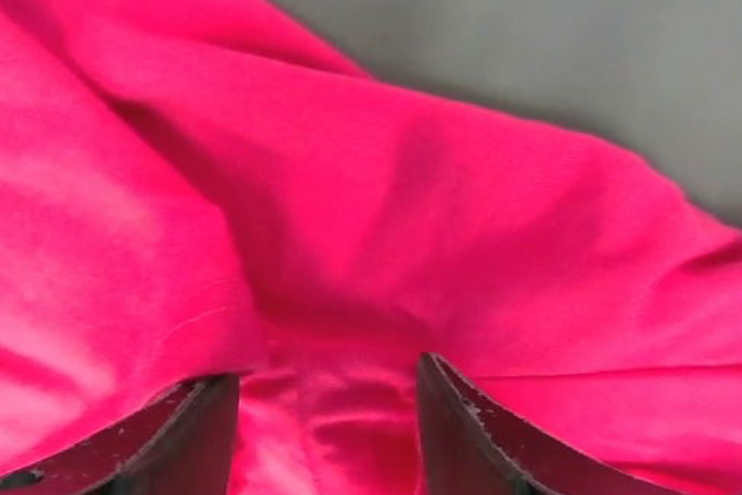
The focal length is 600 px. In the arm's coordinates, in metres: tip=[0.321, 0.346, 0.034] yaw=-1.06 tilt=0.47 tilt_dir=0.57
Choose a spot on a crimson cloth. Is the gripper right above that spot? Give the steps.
Crimson cloth: at (130, 188)
Spot straight below the gripper: (327, 356)
Offset right in the picture ~ -0.044 m
Offset up in the picture ~ 0.045 m
Picture right, in the arm's axes = (cos(yaw), sin(yaw)) = (cos(-1.06), sin(-1.06)) = (0.489, -0.872)
Picture up, in the arm's axes = (-sin(yaw), cos(yaw)) = (0.872, 0.489)
Move = offset right * picture right + offset up * picture up = -0.044 * (0.489, -0.872) + 0.045 * (0.872, 0.489) = (0.018, 0.060) m
Target = tip + move = (0.321, 0.346) + (0.018, 0.060) = (0.339, 0.406) m
Distance to move = sqrt(0.018**2 + 0.060**2) = 0.063 m
Lined up (within 0.02 m)? 0.063 >= 0.02, so no
